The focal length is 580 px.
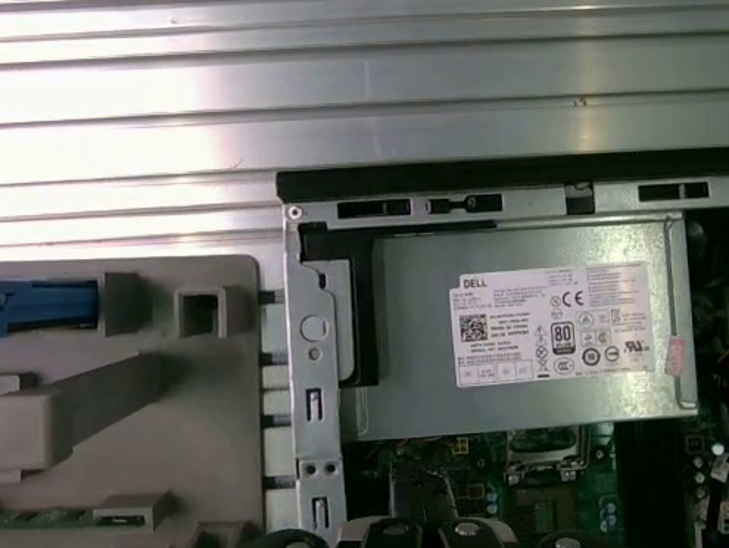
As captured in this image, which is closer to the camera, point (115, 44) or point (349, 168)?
point (349, 168)

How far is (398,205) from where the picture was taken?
21.1 centimetres

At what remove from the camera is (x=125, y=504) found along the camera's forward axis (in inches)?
14.02

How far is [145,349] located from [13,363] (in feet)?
0.27

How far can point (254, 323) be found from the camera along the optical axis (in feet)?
1.23

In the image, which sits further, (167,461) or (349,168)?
(167,461)

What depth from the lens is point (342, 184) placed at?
210mm

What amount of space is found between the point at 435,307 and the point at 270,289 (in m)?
0.18

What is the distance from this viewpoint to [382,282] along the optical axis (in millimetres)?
220

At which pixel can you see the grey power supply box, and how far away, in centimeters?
(533,327), 22.0 centimeters

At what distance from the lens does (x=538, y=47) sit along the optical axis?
37.8 cm

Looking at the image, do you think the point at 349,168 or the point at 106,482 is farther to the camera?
the point at 106,482

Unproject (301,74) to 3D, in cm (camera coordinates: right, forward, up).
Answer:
(-4.1, 37.8, 13.0)

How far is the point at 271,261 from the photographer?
1.242ft

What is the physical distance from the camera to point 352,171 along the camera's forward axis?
0.690ft

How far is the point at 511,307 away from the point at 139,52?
30.2 cm

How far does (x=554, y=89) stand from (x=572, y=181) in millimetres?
196

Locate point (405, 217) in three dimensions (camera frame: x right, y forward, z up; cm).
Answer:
(1.5, 21.1, 2.1)
